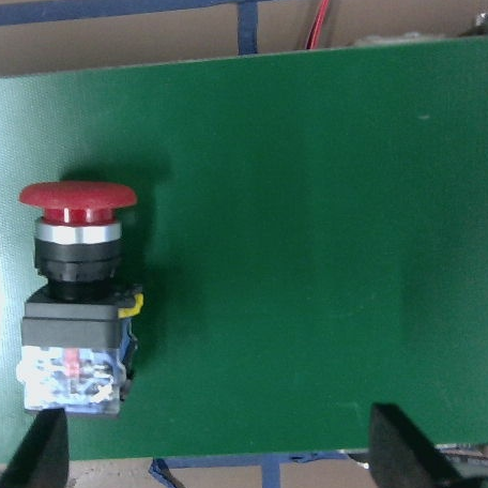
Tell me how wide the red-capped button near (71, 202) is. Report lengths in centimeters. 1.6 cm
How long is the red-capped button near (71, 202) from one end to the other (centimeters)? 3.7 cm
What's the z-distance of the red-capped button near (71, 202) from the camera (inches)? 6.3 in
